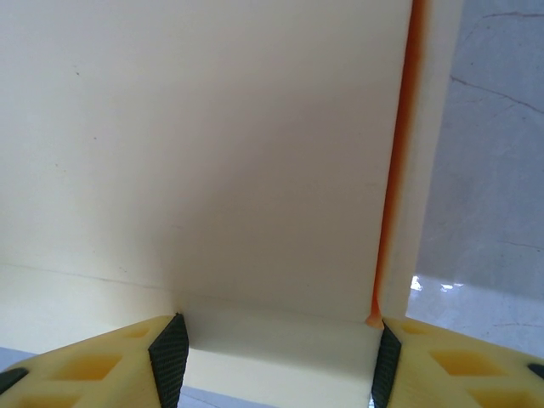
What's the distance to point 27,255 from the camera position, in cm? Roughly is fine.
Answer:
10 centimeters.
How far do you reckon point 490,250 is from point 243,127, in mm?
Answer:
83 millimeters.
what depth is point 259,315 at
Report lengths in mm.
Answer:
89 millimeters.
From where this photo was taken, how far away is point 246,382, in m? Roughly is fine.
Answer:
0.10 meters.
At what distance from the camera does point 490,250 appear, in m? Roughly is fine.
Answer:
0.10 meters.
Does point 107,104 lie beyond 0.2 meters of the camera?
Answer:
Nope.
